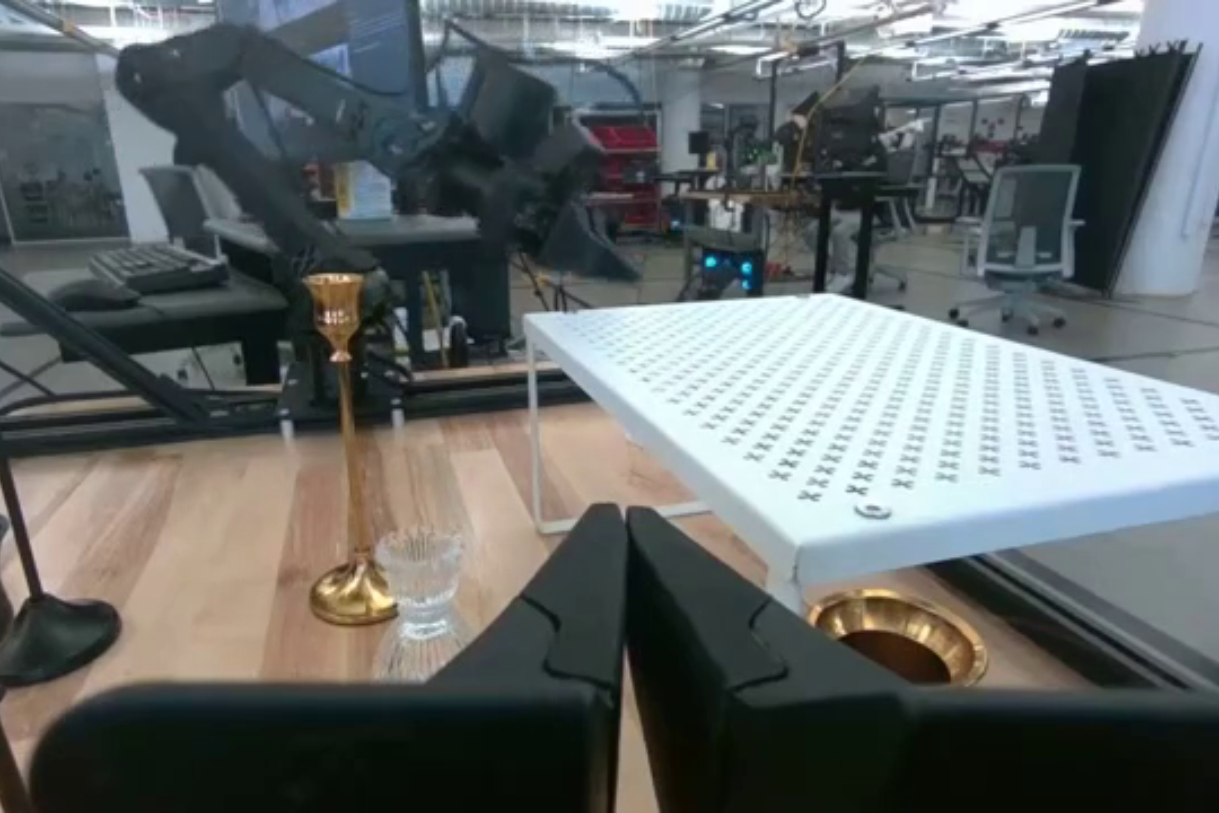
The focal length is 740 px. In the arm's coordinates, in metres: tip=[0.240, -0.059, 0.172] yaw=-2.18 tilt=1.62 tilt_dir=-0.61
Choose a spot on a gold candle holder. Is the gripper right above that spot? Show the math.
Gold candle holder: pixel (351, 599)
Going straight down, the gripper lands: below the image
Offset right in the image: about -0.131 m
Offset up in the image: about 0.274 m
Image right, in the arm's axes = (cos(yaw), sin(yaw)) = (cos(-2.18), sin(-2.18)) = (-0.572, -0.820)
Image up, in the arm's axes = (-sin(yaw), cos(yaw)) = (0.820, -0.572)
Move = offset right * image right + offset up * image up = -0.131 * (-0.572, -0.820) + 0.274 * (0.820, -0.572) = (0.300, -0.049) m
Target = tip + move = (0.240, -0.059) + (0.300, -0.049) = (0.540, -0.108) m
Distance to move = sqrt(0.300^2 + (-0.049)^2) = 0.304 m
Lined up (within 0.02 m)? 0.304 >= 0.02, so no
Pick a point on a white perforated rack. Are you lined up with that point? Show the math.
White perforated rack: pixel (892, 441)
Going straight down, the gripper lands: below the image
Offset right in the image: about 0.104 m
Offset up in the image: about 0.137 m
Image right, in the arm's axes = (cos(yaw), sin(yaw)) = (cos(-2.18), sin(-2.18)) = (-0.572, -0.820)
Image up, in the arm's axes = (-sin(yaw), cos(yaw)) = (0.820, -0.572)
Move = offset right * image right + offset up * image up = 0.104 * (-0.572, -0.820) + 0.137 * (0.820, -0.572) = (0.053, -0.164) m
Target = tip + move = (0.240, -0.059) + (0.053, -0.164) = (0.293, -0.223) m
Distance to move = sqrt(0.053^2 + (-0.164)^2) = 0.172 m
Lined up (within 0.02 m)? 0.172 >= 0.02, so no
